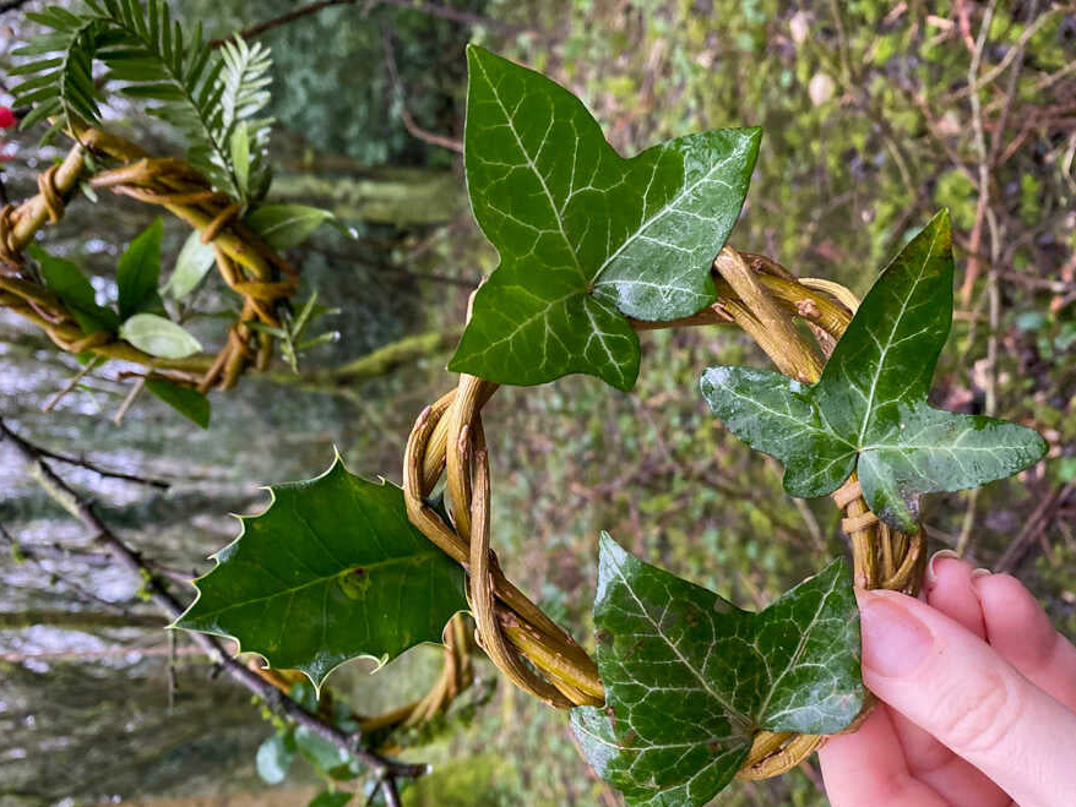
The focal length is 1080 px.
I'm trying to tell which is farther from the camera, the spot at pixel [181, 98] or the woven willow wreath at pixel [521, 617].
The spot at pixel [181, 98].

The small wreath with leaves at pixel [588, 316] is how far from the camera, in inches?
Roughly 7.0in.

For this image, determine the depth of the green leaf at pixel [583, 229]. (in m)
Roughly 0.175m.

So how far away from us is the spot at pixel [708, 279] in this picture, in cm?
Roughly 17.0cm.

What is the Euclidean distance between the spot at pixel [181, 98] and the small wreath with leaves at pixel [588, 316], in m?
Roughly 0.128m.

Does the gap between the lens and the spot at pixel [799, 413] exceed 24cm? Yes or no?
No.

